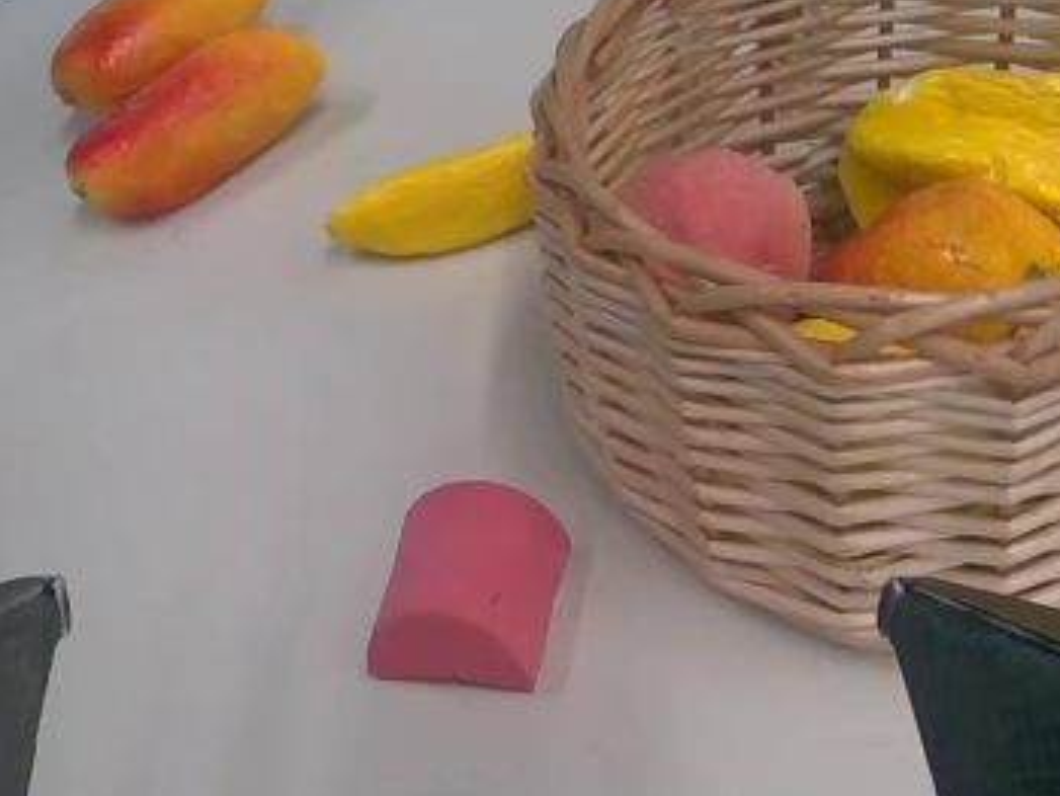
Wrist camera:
The breadth of the mango at [235, 92] is about 4 cm.
The estimate for the length of the mango at [235, 92] is 11 cm.
The estimated depth of the mango at [235, 92] from the camera is 47 cm.
